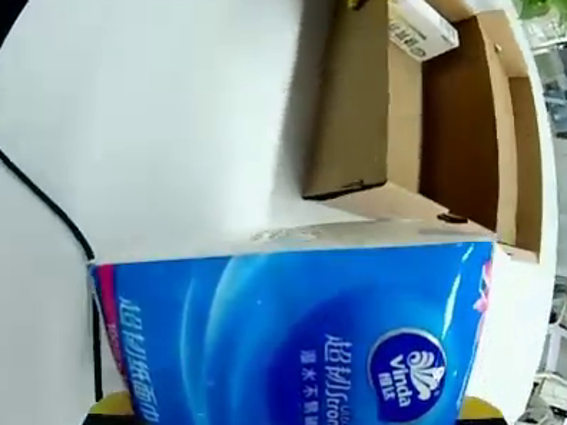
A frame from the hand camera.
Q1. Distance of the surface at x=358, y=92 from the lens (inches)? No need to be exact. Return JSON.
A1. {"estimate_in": 8}

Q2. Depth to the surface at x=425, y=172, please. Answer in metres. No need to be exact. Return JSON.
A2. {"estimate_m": 0.30}

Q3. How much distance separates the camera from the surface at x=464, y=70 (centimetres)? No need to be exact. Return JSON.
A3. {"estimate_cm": 28}

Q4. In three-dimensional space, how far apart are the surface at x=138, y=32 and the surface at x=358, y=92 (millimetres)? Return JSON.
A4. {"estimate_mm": 173}

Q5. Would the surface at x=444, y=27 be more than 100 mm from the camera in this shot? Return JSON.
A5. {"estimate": true}

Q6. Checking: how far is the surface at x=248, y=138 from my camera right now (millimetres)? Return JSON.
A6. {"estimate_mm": 220}

